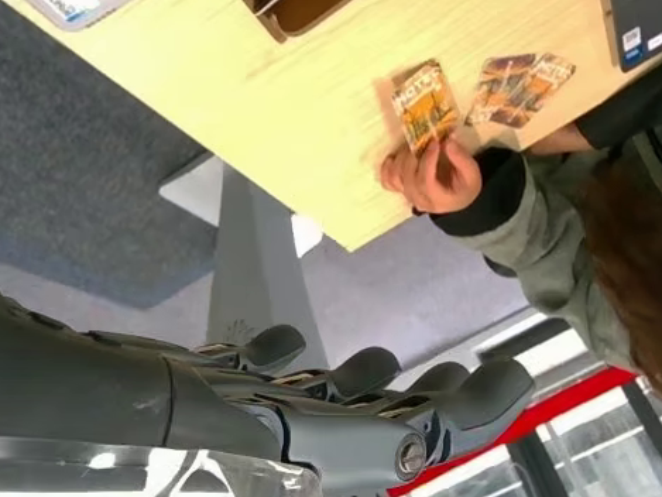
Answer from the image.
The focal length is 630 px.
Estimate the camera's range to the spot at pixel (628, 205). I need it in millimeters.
That's 732 millimeters.

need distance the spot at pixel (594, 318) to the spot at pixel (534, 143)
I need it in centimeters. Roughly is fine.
approx 23 centimeters

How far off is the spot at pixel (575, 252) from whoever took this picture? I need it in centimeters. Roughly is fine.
Looks like 77 centimeters.

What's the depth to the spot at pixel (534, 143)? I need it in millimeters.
Roughly 770 millimeters from the viewpoint.

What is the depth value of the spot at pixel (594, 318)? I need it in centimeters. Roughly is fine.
Depth: 76 centimeters.

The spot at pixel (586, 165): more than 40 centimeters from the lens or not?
yes

